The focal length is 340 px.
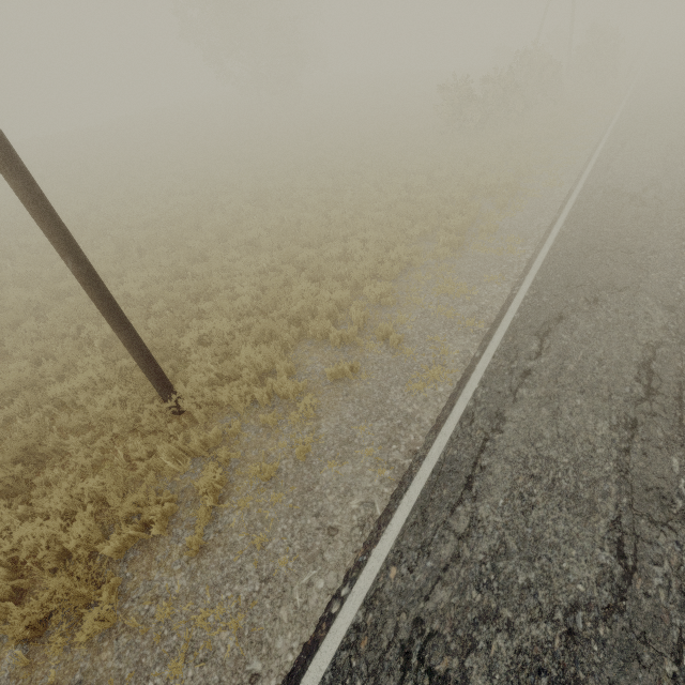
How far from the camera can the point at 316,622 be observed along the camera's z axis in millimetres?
4043

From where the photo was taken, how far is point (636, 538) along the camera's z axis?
4148mm

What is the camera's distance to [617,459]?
4.88 metres

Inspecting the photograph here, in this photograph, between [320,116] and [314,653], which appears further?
[320,116]

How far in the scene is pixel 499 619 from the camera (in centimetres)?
376

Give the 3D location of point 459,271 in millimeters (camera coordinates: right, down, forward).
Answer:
(3211, -1950, 9383)

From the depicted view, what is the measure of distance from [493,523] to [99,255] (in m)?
14.4

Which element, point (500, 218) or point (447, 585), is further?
point (500, 218)

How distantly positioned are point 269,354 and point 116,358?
11.6 feet

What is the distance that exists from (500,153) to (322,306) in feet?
45.7

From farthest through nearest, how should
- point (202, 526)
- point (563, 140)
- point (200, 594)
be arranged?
point (563, 140), point (202, 526), point (200, 594)

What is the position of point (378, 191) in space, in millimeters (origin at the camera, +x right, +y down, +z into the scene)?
(1550, -6546, 14805)

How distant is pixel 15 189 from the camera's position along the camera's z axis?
4.00 m

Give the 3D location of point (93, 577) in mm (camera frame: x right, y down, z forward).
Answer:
(-3406, 3215, 4688)

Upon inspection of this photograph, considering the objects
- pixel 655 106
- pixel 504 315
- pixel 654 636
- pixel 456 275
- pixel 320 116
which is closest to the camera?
pixel 654 636

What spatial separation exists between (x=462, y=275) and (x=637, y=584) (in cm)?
702

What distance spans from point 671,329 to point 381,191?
37.3 feet

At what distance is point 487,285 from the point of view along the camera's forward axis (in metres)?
8.76

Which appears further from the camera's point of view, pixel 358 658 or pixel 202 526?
pixel 202 526

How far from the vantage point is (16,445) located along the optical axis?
5.88m

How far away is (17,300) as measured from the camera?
395 inches

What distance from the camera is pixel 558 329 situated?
277 inches

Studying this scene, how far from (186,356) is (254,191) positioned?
33.3 feet
